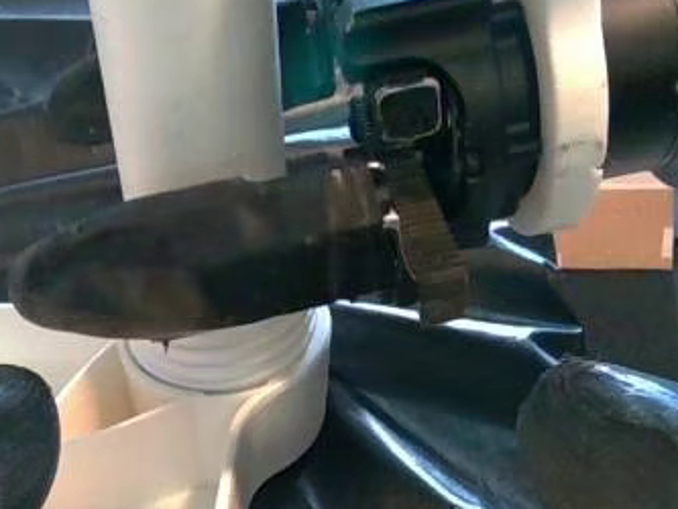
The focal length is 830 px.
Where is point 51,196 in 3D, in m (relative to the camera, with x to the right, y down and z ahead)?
(-0.102, -0.021, 0.287)

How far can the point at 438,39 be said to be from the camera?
5.97 inches

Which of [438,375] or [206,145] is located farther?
[438,375]

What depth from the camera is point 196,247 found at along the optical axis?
140 millimetres

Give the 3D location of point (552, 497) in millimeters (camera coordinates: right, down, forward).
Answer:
(25, 29, 99)

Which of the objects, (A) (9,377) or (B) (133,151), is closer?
(A) (9,377)

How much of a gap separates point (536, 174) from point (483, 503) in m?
0.082

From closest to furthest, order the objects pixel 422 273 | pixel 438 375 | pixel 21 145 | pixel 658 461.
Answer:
pixel 658 461
pixel 422 273
pixel 438 375
pixel 21 145

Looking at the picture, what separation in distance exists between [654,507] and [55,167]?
10.46 inches

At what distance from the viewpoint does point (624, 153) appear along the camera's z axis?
0.577 ft

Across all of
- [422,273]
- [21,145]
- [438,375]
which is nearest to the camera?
[422,273]

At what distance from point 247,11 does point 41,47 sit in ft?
0.875

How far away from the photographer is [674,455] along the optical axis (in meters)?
0.076

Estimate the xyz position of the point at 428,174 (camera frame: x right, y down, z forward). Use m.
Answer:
(0.017, -0.015, 0.161)

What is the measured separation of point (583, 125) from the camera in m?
0.154

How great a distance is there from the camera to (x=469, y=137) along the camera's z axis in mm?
155

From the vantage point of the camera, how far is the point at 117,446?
0.570ft

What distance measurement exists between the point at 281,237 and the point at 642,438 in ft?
0.242

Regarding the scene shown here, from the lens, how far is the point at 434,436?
0.709 feet

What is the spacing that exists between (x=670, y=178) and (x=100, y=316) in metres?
0.122

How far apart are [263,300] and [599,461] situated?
7.0cm

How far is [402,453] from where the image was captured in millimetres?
210

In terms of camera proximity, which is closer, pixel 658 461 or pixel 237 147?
pixel 658 461
